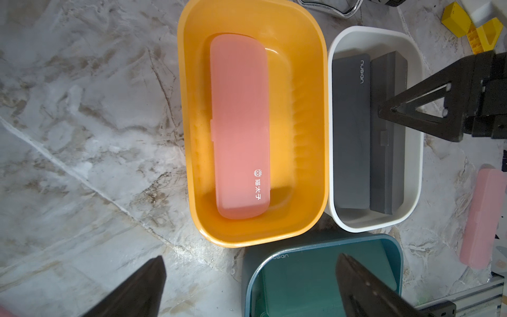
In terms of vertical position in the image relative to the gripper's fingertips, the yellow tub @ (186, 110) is further up.
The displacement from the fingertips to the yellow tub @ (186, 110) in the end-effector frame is 6.1 centimeters left, 5.6 centimeters up and 11.0 centimeters forward.
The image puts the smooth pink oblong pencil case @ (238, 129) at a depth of 22.4 centimeters.
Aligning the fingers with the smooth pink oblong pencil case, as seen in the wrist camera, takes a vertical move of 2.5 centimeters up.
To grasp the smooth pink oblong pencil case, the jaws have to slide left.
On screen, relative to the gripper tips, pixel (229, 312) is lower.
